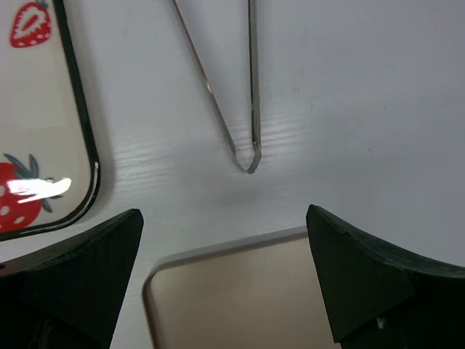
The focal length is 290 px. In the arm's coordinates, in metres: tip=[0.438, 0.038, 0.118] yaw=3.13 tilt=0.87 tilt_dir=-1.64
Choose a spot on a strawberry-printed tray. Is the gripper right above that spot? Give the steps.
Strawberry-printed tray: at (49, 160)
Spot straight below the gripper: (220, 199)
Error right in the image ~ -0.135 m
Error up in the image ~ 0.034 m
Image right, in the arm's axes = (cos(yaw), sin(yaw)) = (cos(3.13), sin(3.13)) = (-1.000, 0.012)
Image up, in the arm's axes = (-sin(yaw), cos(yaw)) = (-0.012, -1.000)
Move = error right * image right + error up * image up = -0.135 * (-1.000, 0.012) + 0.034 * (-0.012, -1.000) = (0.135, -0.036) m
Goal = tip + move = (0.438, 0.038) + (0.135, -0.036) = (0.573, 0.002) m
Distance to move = sqrt(0.135**2 + (-0.036)**2) = 0.140 m
Lined up (within 0.02 m)? 0.140 >= 0.02, so no
